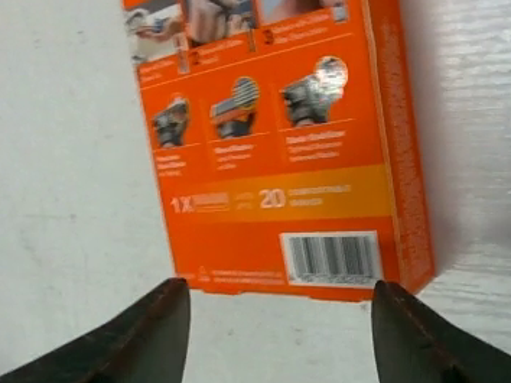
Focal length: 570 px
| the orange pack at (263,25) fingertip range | 3 in |
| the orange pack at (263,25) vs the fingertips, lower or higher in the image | higher |
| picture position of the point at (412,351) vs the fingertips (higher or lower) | lower |
